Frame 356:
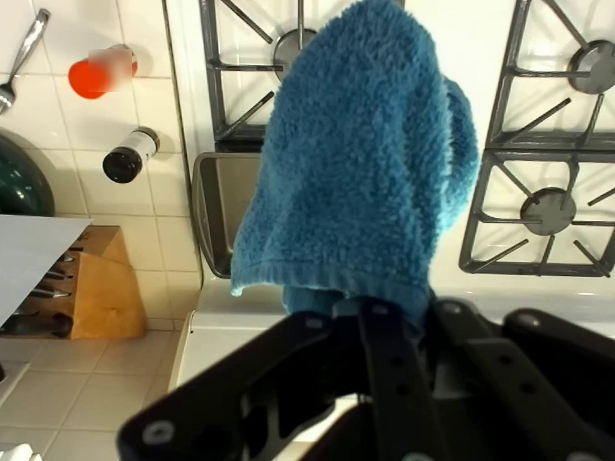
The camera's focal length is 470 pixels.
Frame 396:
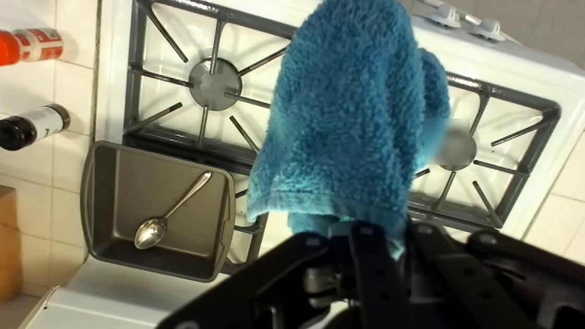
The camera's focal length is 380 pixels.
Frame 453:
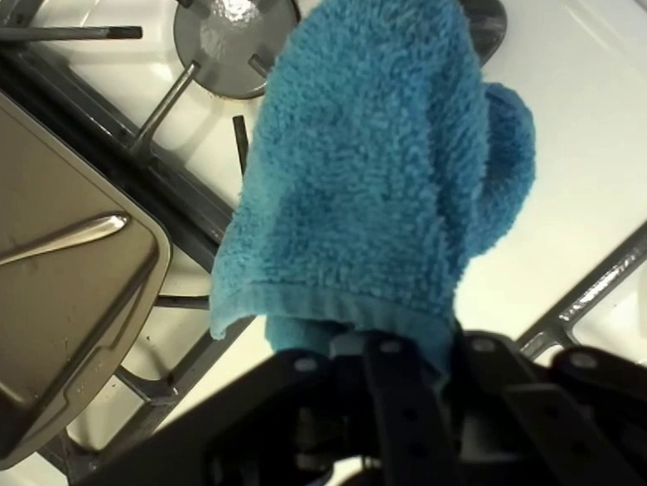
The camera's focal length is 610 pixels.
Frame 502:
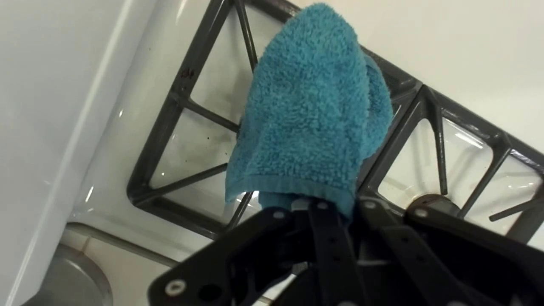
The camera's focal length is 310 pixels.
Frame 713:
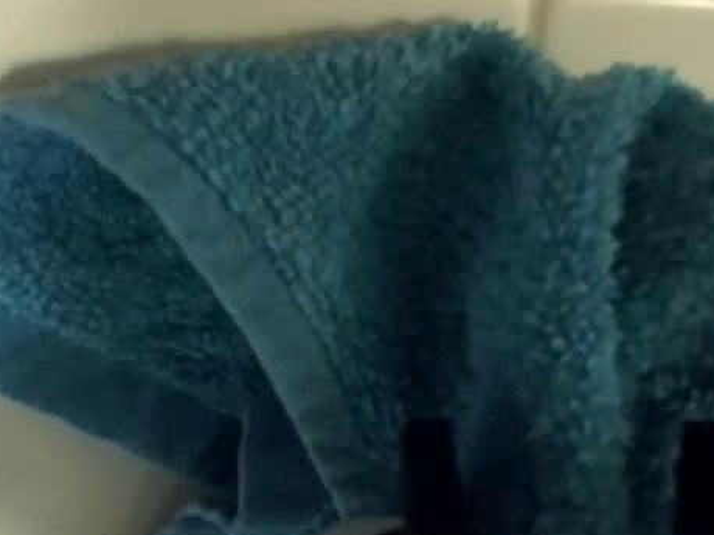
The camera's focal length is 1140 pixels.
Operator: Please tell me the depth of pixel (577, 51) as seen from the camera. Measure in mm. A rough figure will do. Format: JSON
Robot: {"value_mm": 196}
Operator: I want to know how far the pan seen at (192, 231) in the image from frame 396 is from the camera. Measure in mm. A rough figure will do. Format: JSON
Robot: {"value_mm": 678}
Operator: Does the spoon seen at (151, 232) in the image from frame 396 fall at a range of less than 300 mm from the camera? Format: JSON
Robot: {"value": false}
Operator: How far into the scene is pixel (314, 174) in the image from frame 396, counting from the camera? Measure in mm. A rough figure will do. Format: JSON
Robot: {"value_mm": 137}
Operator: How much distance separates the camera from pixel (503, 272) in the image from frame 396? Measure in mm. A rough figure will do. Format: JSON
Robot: {"value_mm": 110}
